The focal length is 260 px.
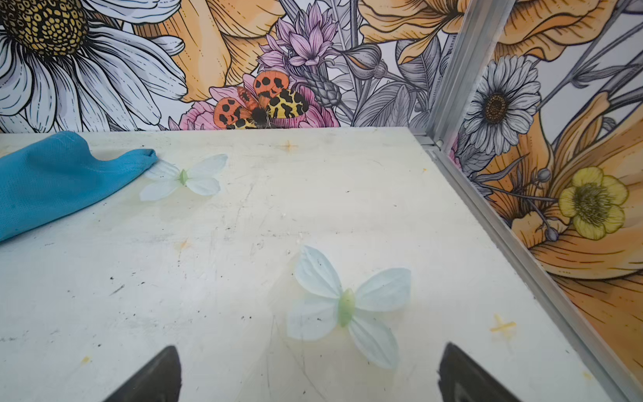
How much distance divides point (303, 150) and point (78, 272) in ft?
0.89

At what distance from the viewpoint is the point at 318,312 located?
206 millimetres

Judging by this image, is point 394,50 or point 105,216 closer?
point 105,216

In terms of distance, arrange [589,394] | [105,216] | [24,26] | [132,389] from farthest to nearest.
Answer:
[24,26], [105,216], [589,394], [132,389]

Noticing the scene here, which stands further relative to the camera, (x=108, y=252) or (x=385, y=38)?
(x=385, y=38)

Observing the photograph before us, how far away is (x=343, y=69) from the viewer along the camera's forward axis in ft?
1.34

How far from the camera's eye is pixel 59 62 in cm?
34.7

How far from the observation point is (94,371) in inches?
6.46

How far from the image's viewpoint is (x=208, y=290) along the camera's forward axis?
21.2 centimetres

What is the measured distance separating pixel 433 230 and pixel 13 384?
350 millimetres

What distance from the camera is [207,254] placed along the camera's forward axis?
0.24 meters

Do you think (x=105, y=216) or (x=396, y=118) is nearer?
(x=105, y=216)

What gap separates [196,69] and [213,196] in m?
0.20

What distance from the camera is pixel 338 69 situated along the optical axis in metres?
0.41

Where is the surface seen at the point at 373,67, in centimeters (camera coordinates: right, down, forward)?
(7.9, -19.1, 41.2)

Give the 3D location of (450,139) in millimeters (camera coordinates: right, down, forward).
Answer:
(222, -98, 468)

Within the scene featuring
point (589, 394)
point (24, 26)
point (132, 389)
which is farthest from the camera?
point (24, 26)

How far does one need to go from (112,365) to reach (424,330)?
0.22 metres

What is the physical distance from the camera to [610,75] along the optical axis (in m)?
0.25

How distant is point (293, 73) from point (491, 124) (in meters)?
0.29

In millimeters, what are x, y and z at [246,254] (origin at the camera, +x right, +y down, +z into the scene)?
(-71, 47, 241)

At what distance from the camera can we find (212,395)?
0.527 feet

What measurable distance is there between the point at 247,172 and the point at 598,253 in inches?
14.80
